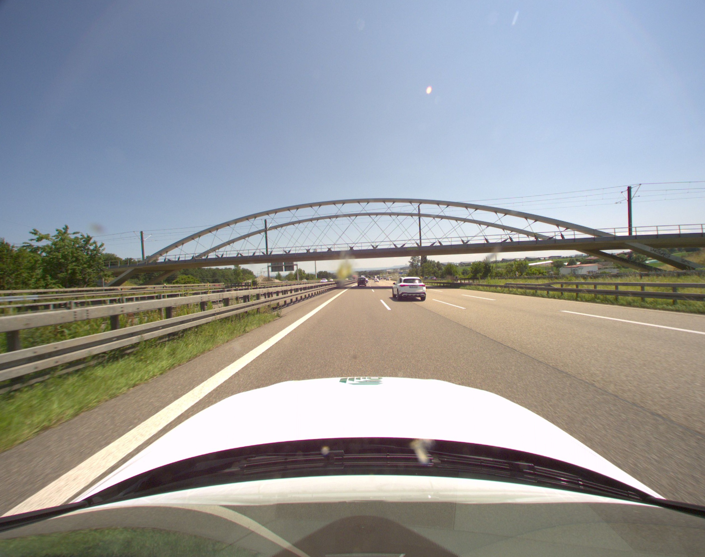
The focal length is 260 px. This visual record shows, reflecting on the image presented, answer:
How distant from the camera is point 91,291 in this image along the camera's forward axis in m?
25.8

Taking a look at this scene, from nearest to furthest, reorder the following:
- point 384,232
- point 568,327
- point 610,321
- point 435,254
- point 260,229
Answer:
point 568,327 < point 610,321 < point 384,232 < point 435,254 < point 260,229

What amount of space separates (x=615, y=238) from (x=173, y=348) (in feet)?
156

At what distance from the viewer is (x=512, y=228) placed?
46.0 m

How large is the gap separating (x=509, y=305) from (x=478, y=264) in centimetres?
6978

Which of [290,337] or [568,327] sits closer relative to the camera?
[290,337]

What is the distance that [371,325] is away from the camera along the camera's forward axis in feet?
27.8

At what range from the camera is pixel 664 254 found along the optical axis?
33.7 m

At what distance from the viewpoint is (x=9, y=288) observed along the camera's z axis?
1938 cm

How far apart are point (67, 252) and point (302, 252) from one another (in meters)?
26.5

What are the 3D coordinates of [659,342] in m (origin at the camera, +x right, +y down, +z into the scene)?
(6.76, 1.44, 5.90)

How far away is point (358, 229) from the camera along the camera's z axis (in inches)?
1673

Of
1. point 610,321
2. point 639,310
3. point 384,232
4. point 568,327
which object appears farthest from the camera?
point 384,232

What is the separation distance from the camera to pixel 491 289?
90.5ft

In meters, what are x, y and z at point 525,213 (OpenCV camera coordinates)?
(23.47, -8.74, 36.74)

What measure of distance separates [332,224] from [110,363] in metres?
50.7

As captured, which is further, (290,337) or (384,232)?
(384,232)

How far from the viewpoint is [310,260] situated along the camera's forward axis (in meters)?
53.6

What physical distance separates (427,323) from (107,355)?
25.9ft

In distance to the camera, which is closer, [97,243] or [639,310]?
[639,310]

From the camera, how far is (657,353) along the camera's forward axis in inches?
200

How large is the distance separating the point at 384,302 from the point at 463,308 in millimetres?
4961

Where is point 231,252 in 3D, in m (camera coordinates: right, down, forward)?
(-21.65, -4.13, 45.34)
